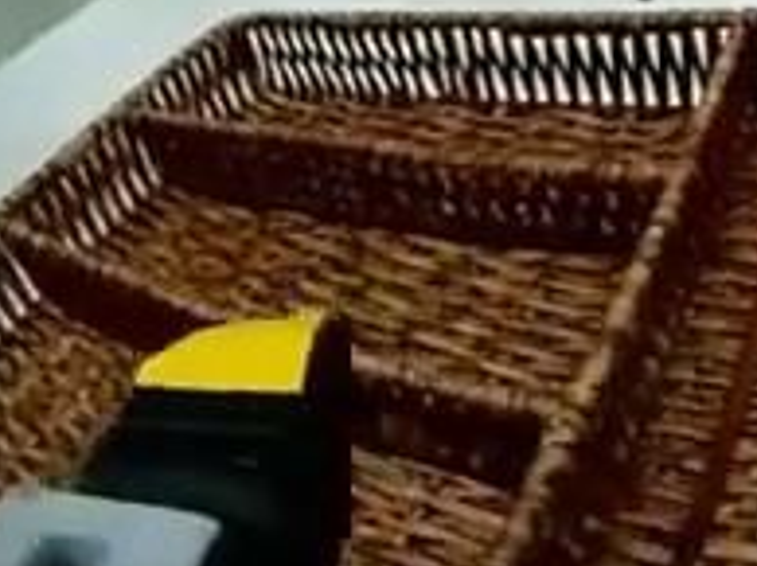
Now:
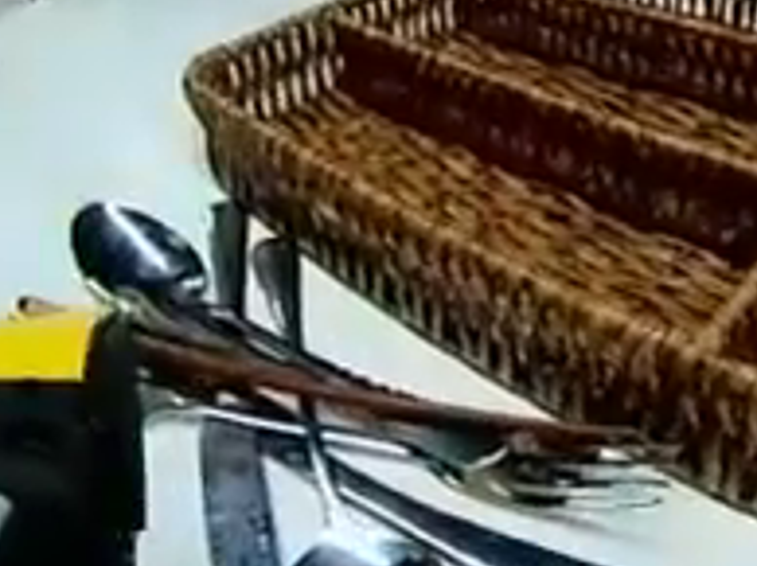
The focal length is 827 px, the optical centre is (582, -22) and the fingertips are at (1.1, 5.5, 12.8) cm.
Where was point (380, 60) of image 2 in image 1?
[58, 273]
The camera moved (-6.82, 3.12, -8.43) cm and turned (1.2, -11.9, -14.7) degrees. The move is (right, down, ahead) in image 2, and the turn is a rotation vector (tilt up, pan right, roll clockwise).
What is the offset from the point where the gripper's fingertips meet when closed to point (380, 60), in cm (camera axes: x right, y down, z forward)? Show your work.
Match in image 1: (58, 273)
Lens distortion: too large to triangulate
Depth ≈ 36.3 cm
Right of the camera ≈ -9.1 cm
Down from the camera ≈ 3.7 cm
Offset = (right, down, depth) - fingertips = (-9.1, 3.7, 36.3) - (1.1, 5.5, 12.8) = (-10.2, -1.8, 23.5) cm
Between the fingers? no
